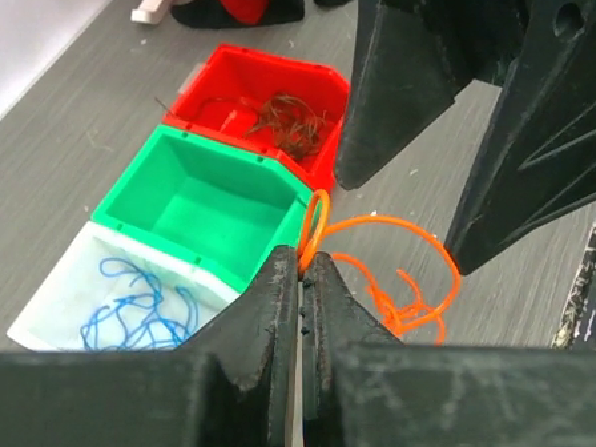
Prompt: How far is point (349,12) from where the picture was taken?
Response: Maybe 72.1 cm.

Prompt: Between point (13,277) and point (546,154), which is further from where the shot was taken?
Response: It's point (13,277).

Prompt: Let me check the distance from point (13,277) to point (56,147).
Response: 17.3 cm or so.

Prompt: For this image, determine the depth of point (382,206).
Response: Roughly 57.6 cm from the viewpoint.

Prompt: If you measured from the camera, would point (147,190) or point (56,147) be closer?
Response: It looks like point (147,190) is nearer.

